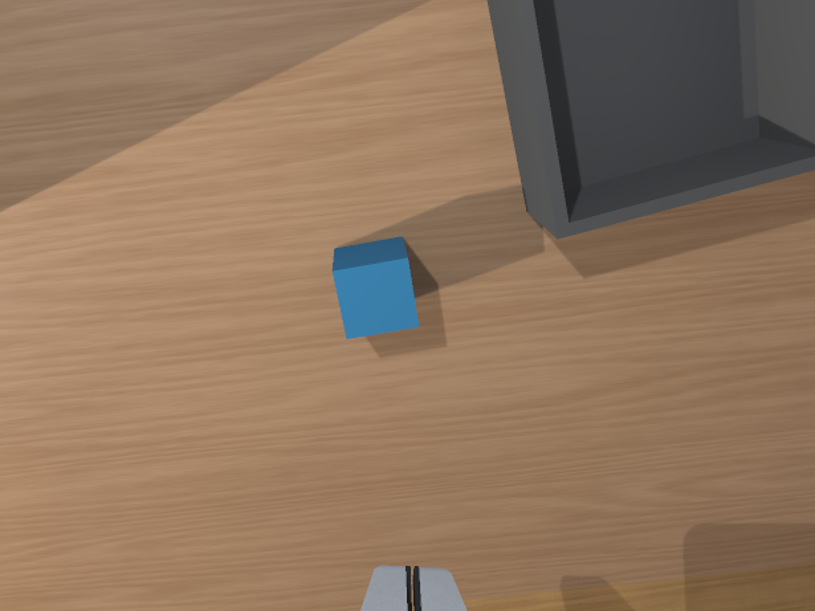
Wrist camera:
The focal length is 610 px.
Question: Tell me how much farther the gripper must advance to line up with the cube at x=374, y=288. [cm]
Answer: 11.8cm

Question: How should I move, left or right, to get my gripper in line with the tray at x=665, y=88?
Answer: Right

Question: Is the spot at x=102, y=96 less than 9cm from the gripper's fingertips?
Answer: No

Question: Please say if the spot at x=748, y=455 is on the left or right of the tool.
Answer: Right

